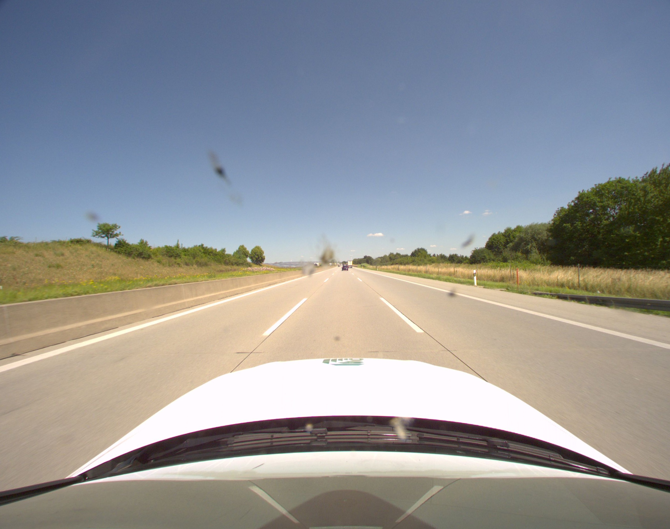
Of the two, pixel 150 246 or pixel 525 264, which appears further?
pixel 150 246

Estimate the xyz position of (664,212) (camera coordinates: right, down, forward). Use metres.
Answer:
(41.13, -6.30, 31.78)

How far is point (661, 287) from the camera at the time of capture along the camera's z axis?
1063cm

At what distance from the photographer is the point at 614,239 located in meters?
37.8

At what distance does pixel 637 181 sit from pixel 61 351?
60849 millimetres

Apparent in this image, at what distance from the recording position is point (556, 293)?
10.8 meters

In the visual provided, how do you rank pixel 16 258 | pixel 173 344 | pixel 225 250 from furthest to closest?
pixel 225 250, pixel 16 258, pixel 173 344

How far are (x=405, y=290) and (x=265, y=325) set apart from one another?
9798 millimetres

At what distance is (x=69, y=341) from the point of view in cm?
533

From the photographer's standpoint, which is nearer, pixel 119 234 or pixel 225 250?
pixel 119 234

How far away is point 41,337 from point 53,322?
1.35ft

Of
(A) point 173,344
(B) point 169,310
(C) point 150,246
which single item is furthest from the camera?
(C) point 150,246

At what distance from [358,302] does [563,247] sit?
52347 millimetres

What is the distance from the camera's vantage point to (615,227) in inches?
1385

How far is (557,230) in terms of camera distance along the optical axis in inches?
1732

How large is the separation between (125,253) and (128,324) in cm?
5006

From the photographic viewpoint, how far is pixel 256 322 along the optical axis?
22.5 feet

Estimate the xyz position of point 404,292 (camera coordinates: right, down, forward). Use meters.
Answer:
(3.50, 1.58, 13.48)

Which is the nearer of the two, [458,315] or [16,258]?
[458,315]

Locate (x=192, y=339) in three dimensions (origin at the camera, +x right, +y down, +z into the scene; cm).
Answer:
(-316, 161, 537)

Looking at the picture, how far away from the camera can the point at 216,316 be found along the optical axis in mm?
7719

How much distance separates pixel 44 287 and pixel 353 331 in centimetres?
754

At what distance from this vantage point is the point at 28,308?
4.85 m
